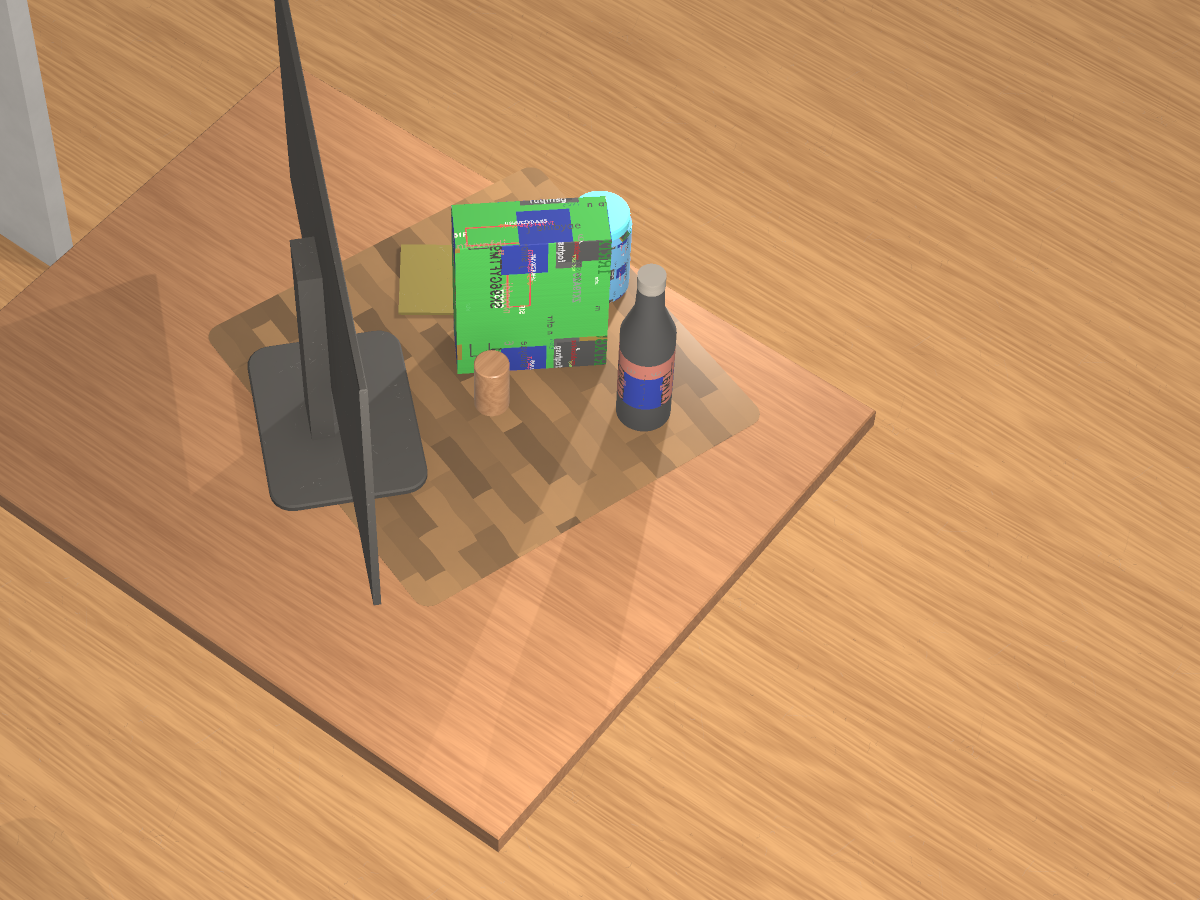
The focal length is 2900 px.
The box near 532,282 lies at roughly 3.07 meters from the camera.
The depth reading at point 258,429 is 3.13 meters.
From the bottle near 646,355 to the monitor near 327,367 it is 0.33 meters.
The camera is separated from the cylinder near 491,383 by 3.11 meters.
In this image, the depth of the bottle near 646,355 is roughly 3.04 meters.
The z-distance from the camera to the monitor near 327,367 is 3.02 meters.
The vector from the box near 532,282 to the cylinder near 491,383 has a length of 0.12 meters.
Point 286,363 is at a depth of 3.18 meters.
